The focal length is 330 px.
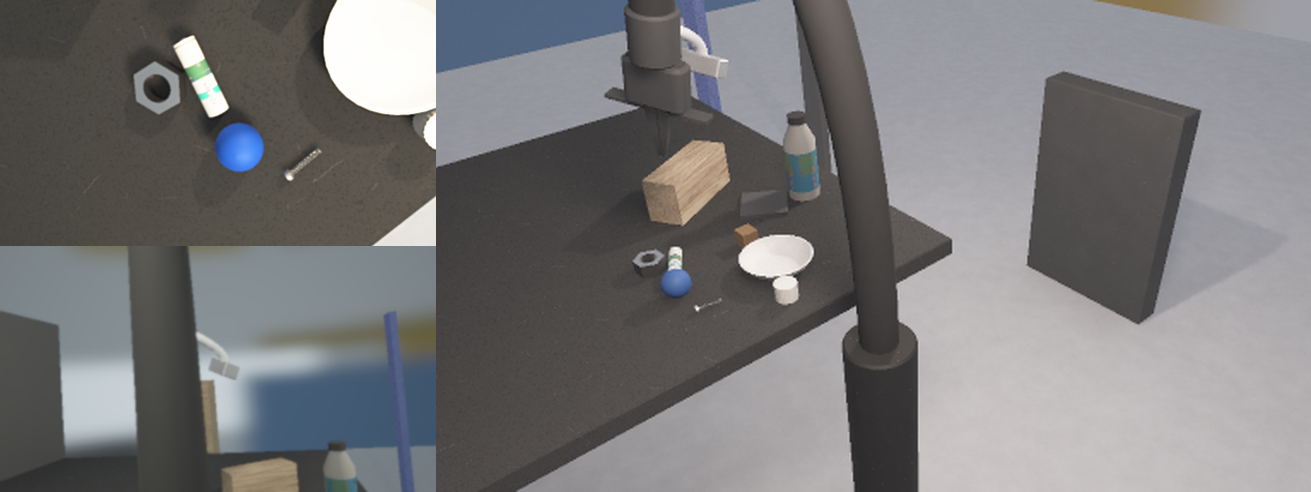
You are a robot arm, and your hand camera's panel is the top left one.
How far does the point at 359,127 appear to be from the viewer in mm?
271

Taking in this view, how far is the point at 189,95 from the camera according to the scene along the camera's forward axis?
0.289 m

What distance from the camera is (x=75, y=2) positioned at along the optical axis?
281 millimetres

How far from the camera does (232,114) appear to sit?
11.32 inches

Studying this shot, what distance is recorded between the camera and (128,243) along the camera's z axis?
1.168 feet

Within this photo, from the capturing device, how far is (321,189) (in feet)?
0.966
